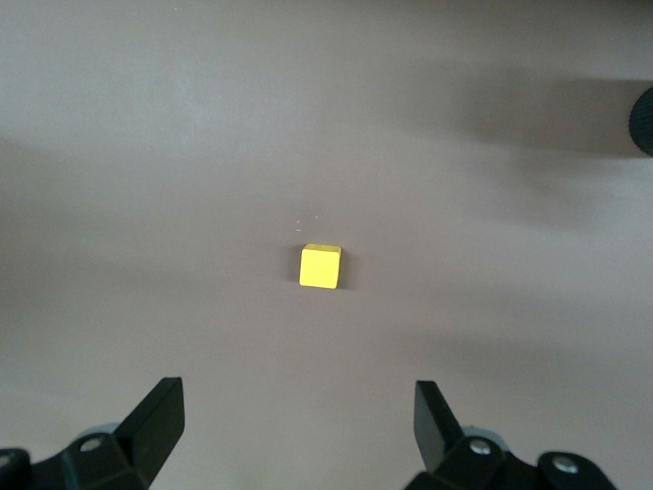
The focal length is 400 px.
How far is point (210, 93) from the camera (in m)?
0.548
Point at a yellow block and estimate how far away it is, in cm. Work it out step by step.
Location: (320, 259)
Edge pixels: (317, 286), (322, 245)
Apparent span = √((322 − 317)² + (286 − 245)²) = 41 px
True span ≈ 5.5 cm
Depth = focal length × true span ÷ apparent span = 400 × 5.5 ÷ 41 = 53.7 cm
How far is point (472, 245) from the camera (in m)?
0.553
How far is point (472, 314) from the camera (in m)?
0.570
